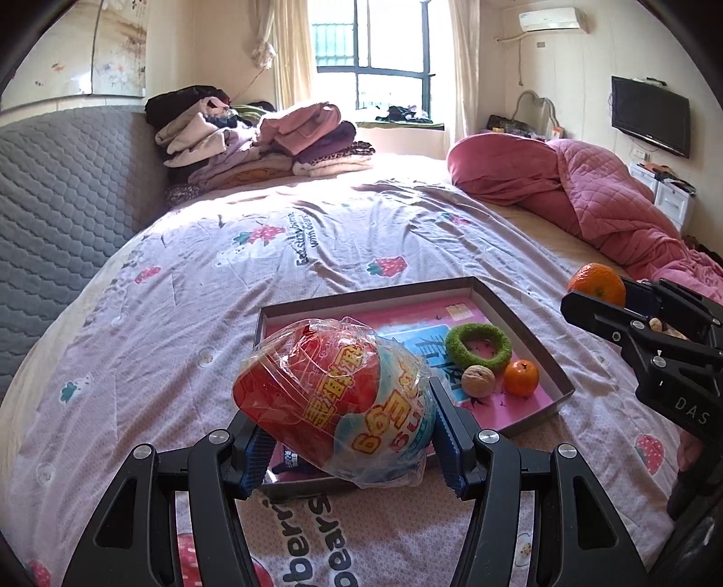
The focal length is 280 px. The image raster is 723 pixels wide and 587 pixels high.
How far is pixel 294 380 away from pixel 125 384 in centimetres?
33.4

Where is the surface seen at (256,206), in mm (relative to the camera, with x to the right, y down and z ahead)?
(-285, -294, 717)

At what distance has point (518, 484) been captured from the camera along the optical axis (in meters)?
0.05

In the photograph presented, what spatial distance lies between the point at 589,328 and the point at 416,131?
3.02 m

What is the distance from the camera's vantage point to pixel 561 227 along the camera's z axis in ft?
2.09

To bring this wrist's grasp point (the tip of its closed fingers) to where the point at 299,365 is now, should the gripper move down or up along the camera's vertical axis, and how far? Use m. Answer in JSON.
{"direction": "up", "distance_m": 0.018}

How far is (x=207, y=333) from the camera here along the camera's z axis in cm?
32.6

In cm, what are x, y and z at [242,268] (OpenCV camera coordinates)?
(-20.1, -7.3, 45.8)

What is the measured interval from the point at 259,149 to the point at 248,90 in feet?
5.18

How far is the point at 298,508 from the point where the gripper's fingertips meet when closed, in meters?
0.13

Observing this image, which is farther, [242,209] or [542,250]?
[242,209]

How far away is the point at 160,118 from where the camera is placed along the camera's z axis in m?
0.83

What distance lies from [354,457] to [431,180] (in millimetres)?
1009

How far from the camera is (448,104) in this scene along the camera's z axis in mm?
2210

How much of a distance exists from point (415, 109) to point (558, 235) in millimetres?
2950

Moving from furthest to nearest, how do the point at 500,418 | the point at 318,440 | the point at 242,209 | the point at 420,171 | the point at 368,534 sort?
the point at 420,171, the point at 242,209, the point at 500,418, the point at 368,534, the point at 318,440

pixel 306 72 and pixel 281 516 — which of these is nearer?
pixel 281 516

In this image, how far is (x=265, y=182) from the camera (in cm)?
104.6

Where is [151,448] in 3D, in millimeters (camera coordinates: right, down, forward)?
(-65, 44, 62)

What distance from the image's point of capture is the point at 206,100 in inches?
34.21

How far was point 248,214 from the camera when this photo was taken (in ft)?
2.18

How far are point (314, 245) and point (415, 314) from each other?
25.4cm

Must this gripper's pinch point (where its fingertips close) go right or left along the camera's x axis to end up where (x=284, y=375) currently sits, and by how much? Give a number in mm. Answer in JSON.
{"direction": "left", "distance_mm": 21}

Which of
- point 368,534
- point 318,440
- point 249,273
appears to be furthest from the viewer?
point 249,273

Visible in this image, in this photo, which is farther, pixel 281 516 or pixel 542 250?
pixel 542 250

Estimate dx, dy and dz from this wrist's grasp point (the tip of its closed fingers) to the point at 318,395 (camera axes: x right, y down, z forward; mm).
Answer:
(-11, -11, -55)

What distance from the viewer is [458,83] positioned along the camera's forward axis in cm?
198.0
